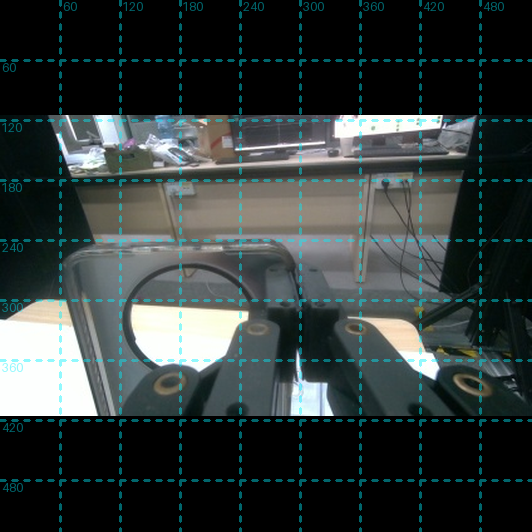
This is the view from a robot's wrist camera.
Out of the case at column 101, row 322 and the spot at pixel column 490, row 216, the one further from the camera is the spot at pixel column 490, row 216.
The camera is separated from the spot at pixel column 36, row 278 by 130.8 cm.
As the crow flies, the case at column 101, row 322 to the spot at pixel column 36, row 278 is 155.2 cm.
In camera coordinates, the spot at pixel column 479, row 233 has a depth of 114.8 cm.
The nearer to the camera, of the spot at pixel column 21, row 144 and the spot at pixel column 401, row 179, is the spot at pixel column 21, row 144.
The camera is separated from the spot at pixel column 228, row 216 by 168.4 cm.
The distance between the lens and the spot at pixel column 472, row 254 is 120.6 cm.
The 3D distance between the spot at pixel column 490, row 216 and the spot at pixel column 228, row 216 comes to 129.2 cm.
